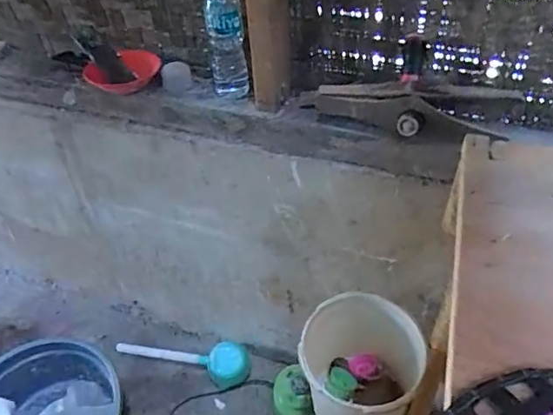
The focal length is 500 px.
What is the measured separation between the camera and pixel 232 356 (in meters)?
1.359

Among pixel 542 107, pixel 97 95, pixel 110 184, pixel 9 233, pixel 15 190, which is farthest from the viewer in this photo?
pixel 9 233

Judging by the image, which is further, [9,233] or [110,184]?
[9,233]

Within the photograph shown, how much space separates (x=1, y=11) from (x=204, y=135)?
0.663 m

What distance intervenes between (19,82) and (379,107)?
832mm

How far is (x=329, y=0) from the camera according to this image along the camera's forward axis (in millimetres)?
814

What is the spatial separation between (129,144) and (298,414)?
764 millimetres

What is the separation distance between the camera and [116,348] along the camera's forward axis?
4.866 ft

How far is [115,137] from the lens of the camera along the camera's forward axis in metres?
1.063

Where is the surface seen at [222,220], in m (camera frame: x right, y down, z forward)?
(-0.125, 0.030, 1.138)

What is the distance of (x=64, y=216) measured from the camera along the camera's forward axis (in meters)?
1.351

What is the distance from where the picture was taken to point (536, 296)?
1.554ft

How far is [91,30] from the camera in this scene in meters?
1.074

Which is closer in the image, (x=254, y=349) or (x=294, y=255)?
(x=294, y=255)

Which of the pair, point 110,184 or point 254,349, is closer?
point 110,184

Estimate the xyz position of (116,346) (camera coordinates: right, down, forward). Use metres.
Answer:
(-0.479, 0.415, 1.480)

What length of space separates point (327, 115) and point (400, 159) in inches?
5.85

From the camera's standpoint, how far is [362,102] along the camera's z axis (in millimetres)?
816

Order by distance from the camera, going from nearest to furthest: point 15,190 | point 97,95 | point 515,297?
point 515,297, point 97,95, point 15,190

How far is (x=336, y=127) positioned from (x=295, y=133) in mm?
80

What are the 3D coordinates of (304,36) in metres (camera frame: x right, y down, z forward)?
(0.049, -0.295, 0.848)

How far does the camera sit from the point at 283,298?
1.227 metres

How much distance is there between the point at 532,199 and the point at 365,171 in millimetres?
326
